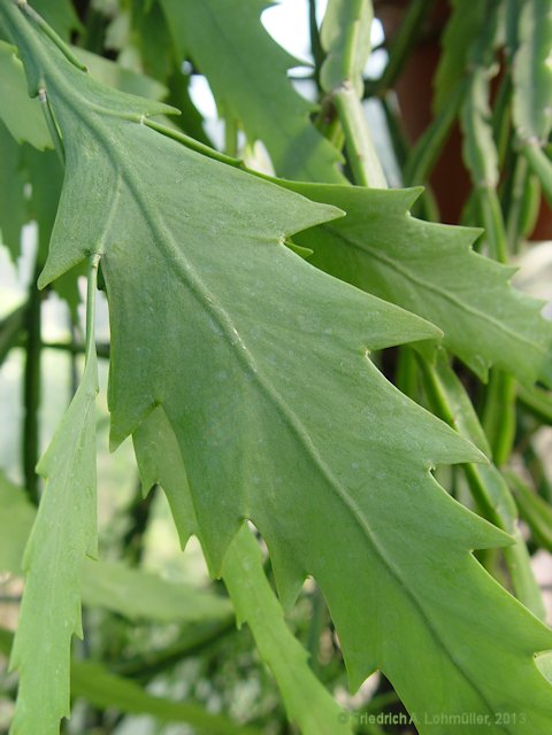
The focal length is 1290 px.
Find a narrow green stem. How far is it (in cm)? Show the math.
Pixel: (32, 389)
Edges: (32, 502), (37, 263)
Size in the image = √((37 − 32)² + (502 − 263)²) = 239 px
Physical size ≈ 11.0 cm
Distance from the camera = focal length × physical size / size in the image = 1290 × 11.0 / 239 = 59.4 cm
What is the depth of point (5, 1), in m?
0.348
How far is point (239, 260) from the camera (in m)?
0.312
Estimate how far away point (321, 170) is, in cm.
38.6
